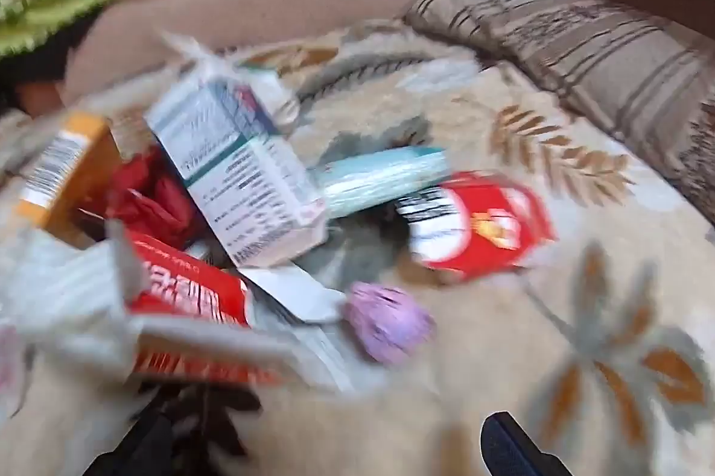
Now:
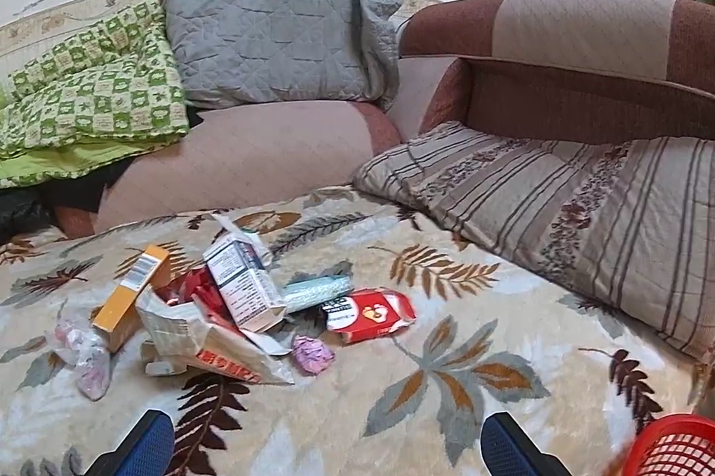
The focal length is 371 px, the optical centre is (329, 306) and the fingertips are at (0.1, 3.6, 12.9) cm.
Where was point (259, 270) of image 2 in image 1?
[272, 140]
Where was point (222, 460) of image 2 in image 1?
out of view
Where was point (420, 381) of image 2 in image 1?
[574, 384]
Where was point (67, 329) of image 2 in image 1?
out of view
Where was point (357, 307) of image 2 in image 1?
[462, 213]
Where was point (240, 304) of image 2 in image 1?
[236, 219]
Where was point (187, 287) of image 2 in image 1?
[118, 194]
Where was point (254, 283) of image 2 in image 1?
[264, 171]
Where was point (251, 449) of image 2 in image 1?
out of view
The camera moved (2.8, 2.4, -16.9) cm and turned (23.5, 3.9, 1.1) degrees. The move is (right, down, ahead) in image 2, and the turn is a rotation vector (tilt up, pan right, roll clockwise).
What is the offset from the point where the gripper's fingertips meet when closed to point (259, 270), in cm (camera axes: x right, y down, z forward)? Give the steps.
Same point in image 1: (272, 140)
Lens distortion: too large to triangulate
Estimated depth ≈ 31.4 cm
Right of the camera = (x − centre x) × depth / focal length = (259 − 329) × 31.4 / 371 = -5.9 cm
Down from the camera = (y − centre y) × depth / focal length = (270 − 306) × 31.4 / 371 = -3.0 cm
Offset = (right, down, depth) − fingertips = (-5.9, -3.0, 31.4) − (0.1, 3.6, 12.9) = (-6.0, -6.6, 18.5) cm
Between the fingers? no
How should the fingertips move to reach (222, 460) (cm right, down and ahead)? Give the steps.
Same point in image 1: out of view, so can't triangulate
Estimated depth ≈ 21.6 cm
Right of the camera ≈ -6.8 cm
Down from the camera ≈ 9.8 cm
Offset = (right, down, depth) − fingertips = (-6.8, 9.8, 21.6) − (0.1, 3.6, 12.9) = (-6.9, 6.2, 8.7) cm
Between the fingers? no
